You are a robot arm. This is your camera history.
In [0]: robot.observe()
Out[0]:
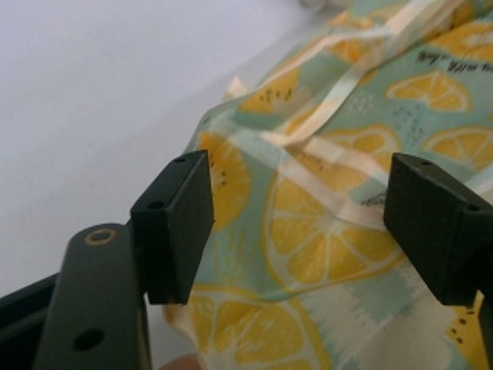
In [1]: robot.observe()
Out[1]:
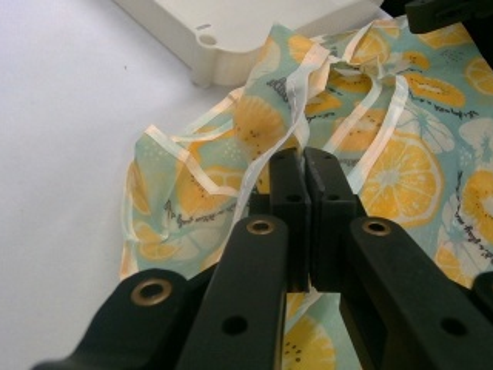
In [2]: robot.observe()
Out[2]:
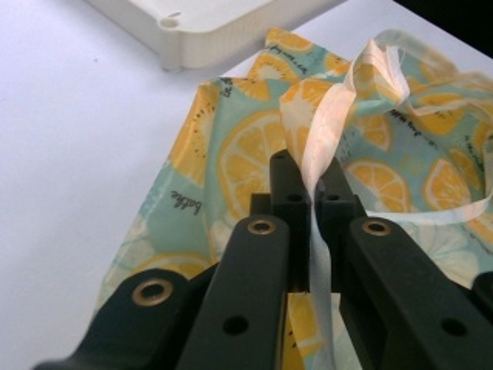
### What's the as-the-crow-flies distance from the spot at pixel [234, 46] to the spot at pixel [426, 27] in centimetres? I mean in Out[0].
~9.4 centimeters

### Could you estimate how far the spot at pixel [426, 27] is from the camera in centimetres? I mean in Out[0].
~15.1 centimeters

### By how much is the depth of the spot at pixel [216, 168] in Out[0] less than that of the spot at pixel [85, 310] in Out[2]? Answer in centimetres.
4.5 centimeters

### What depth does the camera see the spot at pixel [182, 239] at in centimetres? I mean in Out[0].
~8.4 centimeters

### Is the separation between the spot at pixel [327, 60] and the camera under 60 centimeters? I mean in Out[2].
yep

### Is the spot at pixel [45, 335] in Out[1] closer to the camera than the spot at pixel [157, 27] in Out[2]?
yep

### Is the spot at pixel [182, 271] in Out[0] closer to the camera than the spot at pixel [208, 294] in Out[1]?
nope

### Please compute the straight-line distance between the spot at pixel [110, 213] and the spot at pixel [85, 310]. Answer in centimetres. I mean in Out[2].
~5.4 centimeters

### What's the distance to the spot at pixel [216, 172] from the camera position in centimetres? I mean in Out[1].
~16.7 centimeters

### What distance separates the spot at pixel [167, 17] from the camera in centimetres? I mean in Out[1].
~25.5 centimeters

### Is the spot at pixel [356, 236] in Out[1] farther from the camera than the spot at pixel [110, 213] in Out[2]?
nope

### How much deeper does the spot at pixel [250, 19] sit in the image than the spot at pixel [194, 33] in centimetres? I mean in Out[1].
~9.5 centimeters

